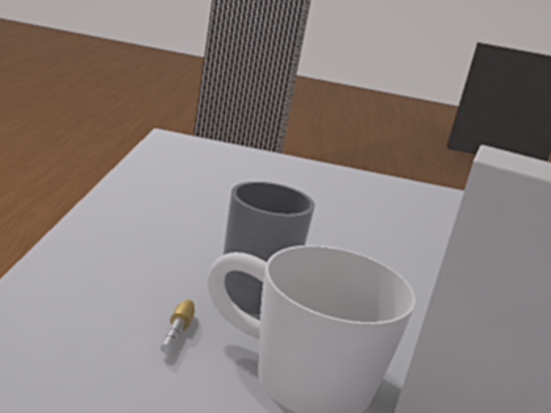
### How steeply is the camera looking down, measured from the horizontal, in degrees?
22

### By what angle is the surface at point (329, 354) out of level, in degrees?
84

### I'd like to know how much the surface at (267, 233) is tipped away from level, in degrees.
89

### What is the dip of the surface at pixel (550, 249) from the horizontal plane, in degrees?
90

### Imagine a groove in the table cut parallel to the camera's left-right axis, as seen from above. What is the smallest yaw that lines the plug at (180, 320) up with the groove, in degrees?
82

